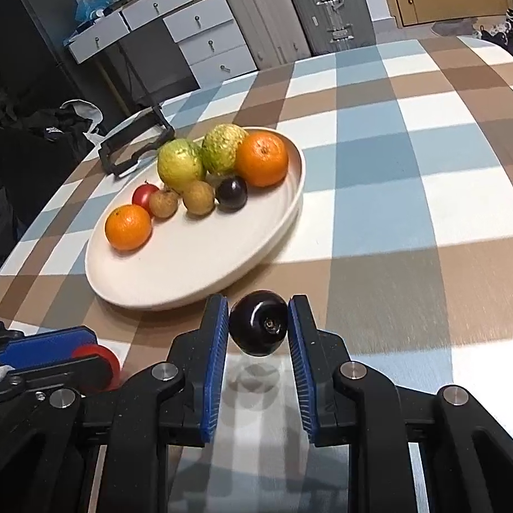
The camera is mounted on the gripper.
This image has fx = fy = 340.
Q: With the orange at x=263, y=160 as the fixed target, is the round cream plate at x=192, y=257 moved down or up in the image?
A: up
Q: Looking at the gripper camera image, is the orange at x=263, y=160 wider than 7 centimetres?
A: nope
